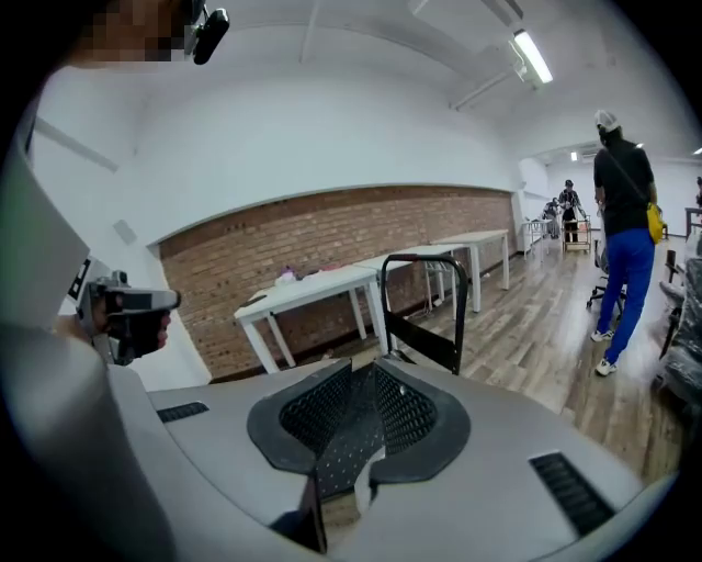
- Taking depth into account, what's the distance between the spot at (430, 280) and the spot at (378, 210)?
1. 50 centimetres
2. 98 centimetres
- 2
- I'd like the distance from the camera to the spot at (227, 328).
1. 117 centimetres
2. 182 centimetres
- 1
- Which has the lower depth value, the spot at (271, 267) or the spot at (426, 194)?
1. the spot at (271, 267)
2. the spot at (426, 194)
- 1
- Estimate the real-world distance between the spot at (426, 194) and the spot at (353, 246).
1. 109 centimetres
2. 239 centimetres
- 1
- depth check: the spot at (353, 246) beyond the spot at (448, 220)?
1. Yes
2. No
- 2
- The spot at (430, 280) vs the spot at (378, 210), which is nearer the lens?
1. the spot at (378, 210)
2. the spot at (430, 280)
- 1
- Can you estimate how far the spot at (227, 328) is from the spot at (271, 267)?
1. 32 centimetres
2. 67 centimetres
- 2
